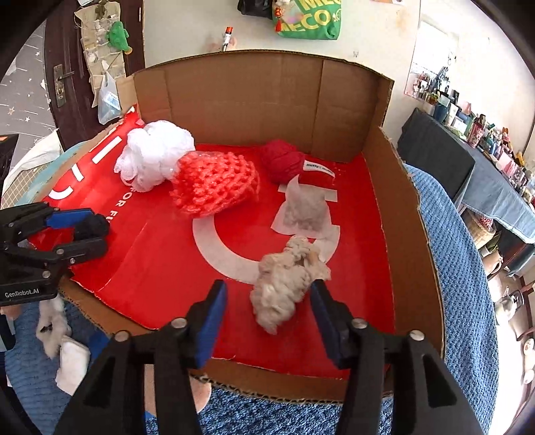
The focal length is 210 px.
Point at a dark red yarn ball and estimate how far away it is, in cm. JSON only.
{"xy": [282, 164], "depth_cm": 20.5}
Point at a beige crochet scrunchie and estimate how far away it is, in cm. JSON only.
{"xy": [285, 284], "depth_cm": 11.9}
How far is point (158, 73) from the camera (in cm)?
19.5
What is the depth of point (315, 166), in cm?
20.6
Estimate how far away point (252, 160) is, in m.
0.249
